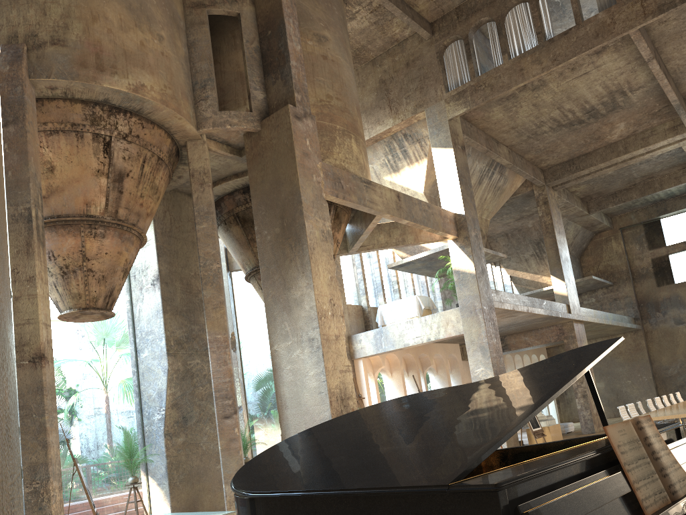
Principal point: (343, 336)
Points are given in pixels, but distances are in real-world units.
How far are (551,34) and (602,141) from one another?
6593mm

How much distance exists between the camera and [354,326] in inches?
715

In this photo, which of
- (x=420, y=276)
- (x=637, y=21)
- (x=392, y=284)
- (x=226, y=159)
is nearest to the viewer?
(x=226, y=159)

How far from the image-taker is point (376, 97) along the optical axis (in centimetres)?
1668

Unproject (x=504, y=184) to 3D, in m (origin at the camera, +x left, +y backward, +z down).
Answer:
(-5.58, -20.30, -5.27)

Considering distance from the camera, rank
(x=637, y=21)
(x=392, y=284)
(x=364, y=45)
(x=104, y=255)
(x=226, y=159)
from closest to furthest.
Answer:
(x=104, y=255)
(x=226, y=159)
(x=637, y=21)
(x=364, y=45)
(x=392, y=284)

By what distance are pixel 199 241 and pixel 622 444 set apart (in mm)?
8528

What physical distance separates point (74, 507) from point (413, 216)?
32.8 m

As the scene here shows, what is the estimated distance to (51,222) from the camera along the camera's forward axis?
331 inches

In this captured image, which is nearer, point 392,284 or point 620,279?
point 392,284

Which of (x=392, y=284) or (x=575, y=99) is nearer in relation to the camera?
(x=575, y=99)

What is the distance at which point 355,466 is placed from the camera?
1606 millimetres

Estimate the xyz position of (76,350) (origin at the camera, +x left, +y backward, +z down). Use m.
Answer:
(20.05, -44.22, 0.99)

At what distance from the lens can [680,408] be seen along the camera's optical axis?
1328 cm

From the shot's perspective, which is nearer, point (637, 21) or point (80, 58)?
point (80, 58)

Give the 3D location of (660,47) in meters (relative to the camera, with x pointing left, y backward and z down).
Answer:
(-7.75, -14.35, -7.04)

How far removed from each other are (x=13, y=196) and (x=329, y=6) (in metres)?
8.45

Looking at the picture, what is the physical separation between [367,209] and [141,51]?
517 cm

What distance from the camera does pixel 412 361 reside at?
19.7 m

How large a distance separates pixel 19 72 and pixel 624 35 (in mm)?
12804

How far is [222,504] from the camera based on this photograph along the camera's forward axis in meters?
11.4

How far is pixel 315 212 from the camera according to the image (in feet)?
30.0

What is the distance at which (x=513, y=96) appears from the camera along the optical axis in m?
15.6
